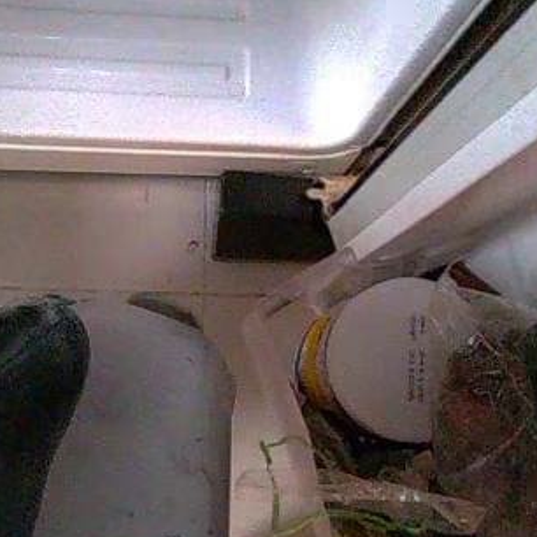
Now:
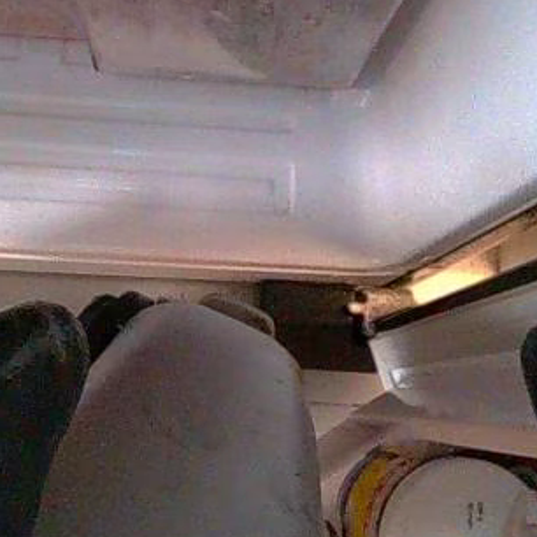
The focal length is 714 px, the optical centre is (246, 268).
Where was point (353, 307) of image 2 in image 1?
[312, 194]
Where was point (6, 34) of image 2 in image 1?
out of view
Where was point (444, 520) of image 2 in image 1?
[390, 343]
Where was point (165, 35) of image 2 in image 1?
out of view
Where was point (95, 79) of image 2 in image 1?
out of view
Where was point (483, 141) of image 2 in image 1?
out of view
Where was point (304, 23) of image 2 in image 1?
out of view
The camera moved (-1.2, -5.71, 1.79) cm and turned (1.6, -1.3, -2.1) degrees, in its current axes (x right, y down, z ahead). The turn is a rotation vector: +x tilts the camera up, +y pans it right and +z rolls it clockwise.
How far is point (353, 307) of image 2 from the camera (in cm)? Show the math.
Match in image 1: (312, 194)
Lens distortion: small
Without the rotation = (312, 194) rotated by (-1.6, 1.3, 2.1) degrees = (330, 217)
Shift in y = 217 - 307 = -90 px
Pixels from centre = 217 - 268 = -51 px
Depth = (focal length · move down - pixels from centre · move ahead) / shift = (714 · (-5.71) - (-51) · 1.79) / (-90) = (-4076.94 - (-91.29)) / (-90) = -3985.65 / (-90) = 44.3 cm
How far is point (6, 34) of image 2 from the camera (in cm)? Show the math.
Match in image 1: out of view, so can't triangulate
Estimated depth ≈ 37.6 cm
